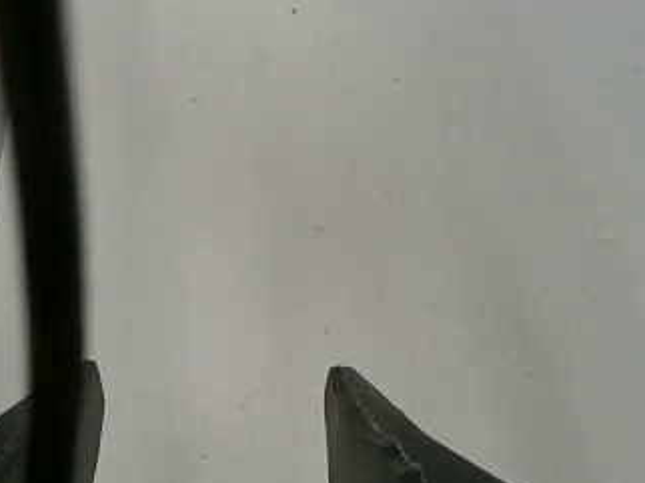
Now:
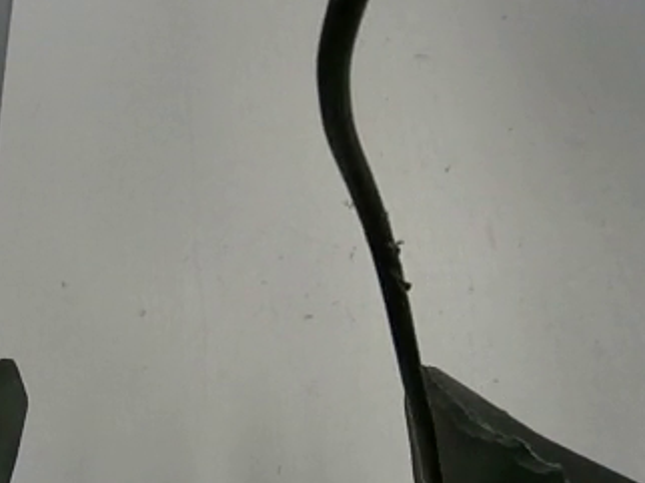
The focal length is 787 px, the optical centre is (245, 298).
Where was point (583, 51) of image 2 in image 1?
[449, 225]
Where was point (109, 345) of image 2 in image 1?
hidden
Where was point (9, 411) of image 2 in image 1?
on the gripper
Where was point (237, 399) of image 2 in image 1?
out of view
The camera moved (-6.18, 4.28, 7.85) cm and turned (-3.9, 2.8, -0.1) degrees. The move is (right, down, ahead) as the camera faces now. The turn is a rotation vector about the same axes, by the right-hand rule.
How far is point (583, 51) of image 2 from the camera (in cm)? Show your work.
In image 1: (449, 225)
Lens distortion: small
With the camera's turn undone = (449, 225) rotated by (3.9, -2.8, 0.1) degrees = (410, 172)
Parallax in x = 410 - 583 = -173 px
Pixels from centre = 410 - 245 = 165 px
Depth = (focal length × move right - pixels from centre × move ahead) / parallax = (787 × (-6.18) - 165 × 7.85) / (-173) = (-4863.66 - 1295.25) / (-173) = -6158.91 / (-173) = 35.6 cm
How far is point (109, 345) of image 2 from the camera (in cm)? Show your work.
In image 1: hidden, so can't triangulate
Depth ≈ 30.7 cm
